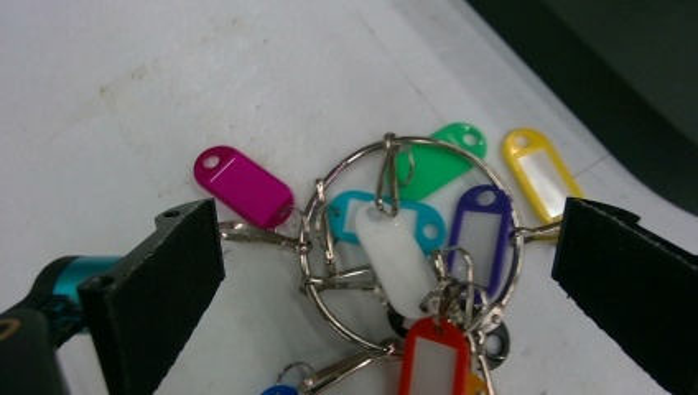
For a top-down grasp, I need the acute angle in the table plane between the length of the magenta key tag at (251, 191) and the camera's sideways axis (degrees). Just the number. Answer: 37
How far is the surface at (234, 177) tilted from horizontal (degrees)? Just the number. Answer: 5
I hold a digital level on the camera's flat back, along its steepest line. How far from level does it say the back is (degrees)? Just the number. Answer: 16
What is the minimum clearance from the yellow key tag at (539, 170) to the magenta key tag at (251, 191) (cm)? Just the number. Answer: 9.2
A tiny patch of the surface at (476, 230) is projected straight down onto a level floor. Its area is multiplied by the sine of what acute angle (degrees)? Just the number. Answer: 83
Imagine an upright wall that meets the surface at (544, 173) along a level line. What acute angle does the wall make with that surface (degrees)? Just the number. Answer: 89
